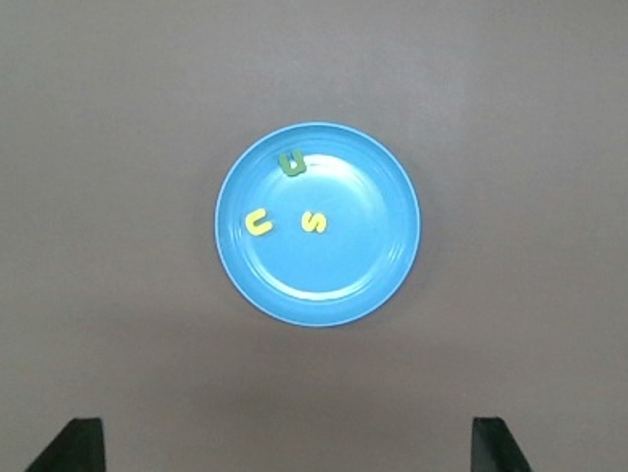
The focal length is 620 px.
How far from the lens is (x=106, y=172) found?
63.0 cm

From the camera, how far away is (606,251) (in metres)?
0.619

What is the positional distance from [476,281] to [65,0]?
502mm

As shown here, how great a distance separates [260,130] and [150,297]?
7.98 inches

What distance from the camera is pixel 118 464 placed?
656 mm

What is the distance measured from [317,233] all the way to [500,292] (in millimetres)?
194

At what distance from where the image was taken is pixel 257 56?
2.017 ft

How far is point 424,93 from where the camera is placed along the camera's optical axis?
0.612m

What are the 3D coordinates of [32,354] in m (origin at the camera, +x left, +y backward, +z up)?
(0.287, -0.649, -0.120)

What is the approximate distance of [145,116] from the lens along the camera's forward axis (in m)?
0.624

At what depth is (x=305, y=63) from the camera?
0.614 m

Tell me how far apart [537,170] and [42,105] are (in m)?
0.503

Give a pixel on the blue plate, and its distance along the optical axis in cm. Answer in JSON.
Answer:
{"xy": [357, 280], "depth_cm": 62.3}

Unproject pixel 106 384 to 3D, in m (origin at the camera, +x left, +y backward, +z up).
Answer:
(0.211, -0.649, -0.151)

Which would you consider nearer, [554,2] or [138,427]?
[554,2]

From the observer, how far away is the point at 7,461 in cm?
65.9
